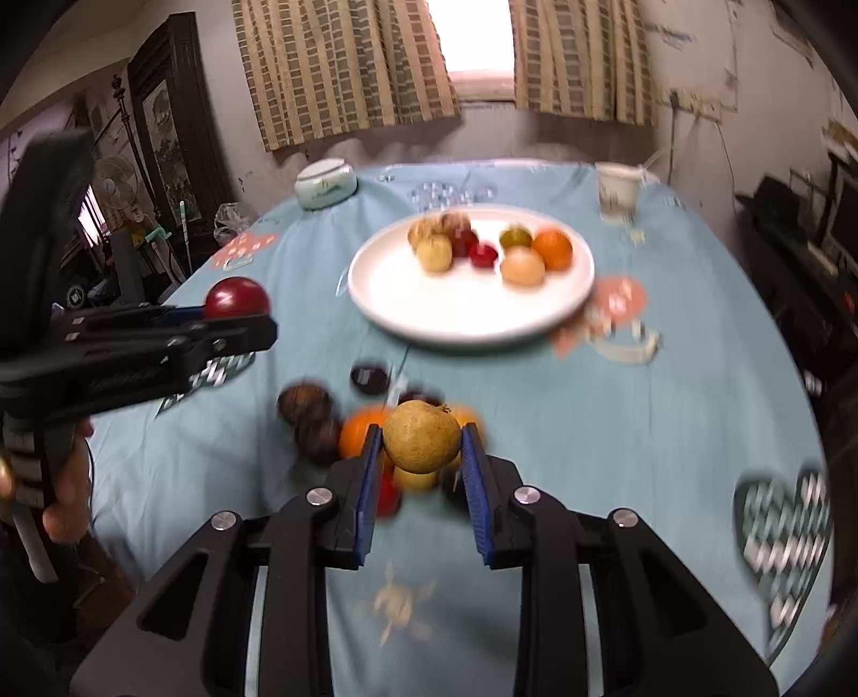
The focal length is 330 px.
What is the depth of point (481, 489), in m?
0.081
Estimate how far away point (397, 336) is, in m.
0.302
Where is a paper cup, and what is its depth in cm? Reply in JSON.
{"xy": [621, 182], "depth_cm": 35.1}
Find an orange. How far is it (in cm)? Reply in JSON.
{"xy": [552, 245], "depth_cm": 30.5}
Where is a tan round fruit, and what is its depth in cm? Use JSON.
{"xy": [421, 436], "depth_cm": 10.6}
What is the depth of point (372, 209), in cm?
54.2
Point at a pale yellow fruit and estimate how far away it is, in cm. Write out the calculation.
Position in the image: (436, 250)
Opposite edges: (416, 253), (452, 253)
Apparent size = 452 - 416 = 36 px
Actual size ≈ 3.8 cm
Distance = focal length * actual size / apparent size = 330 * 3.8 / 36 = 34.8 cm
